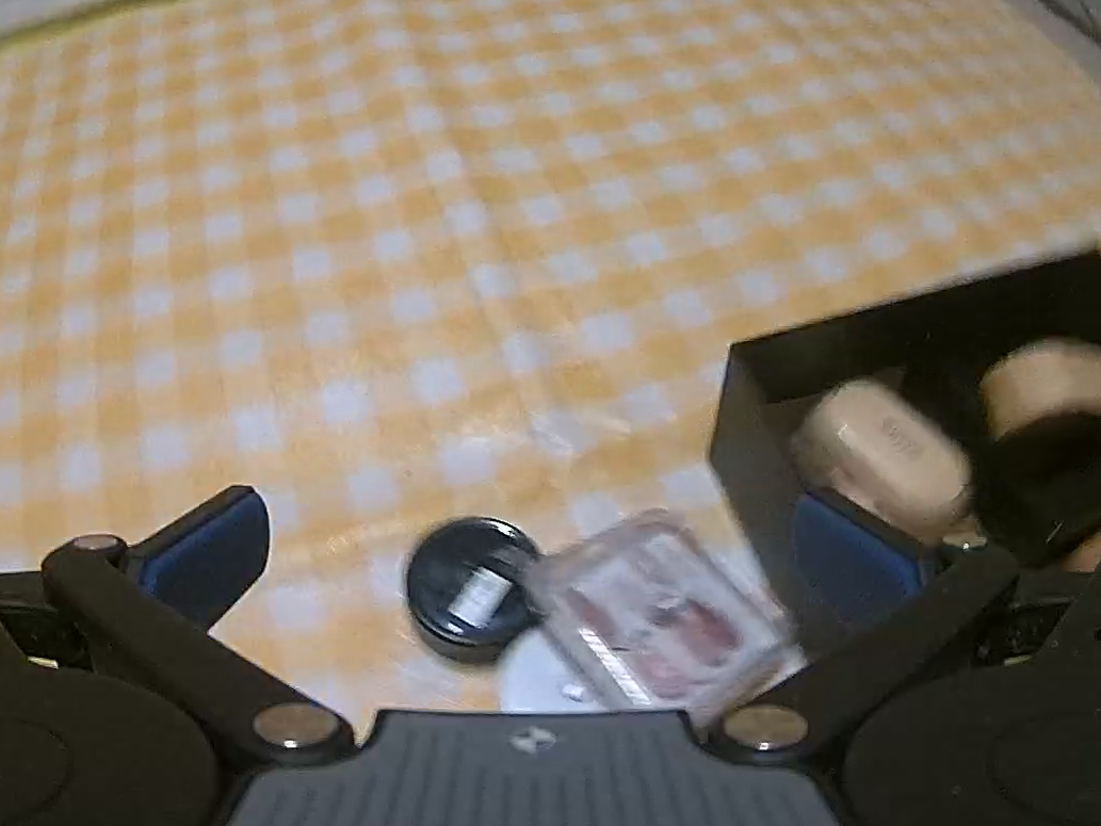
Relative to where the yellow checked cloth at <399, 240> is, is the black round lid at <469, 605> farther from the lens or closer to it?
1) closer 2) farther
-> 1) closer
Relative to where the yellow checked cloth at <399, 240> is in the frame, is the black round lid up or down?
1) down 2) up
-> 1) down
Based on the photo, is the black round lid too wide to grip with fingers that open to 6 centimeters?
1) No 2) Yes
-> 1) No
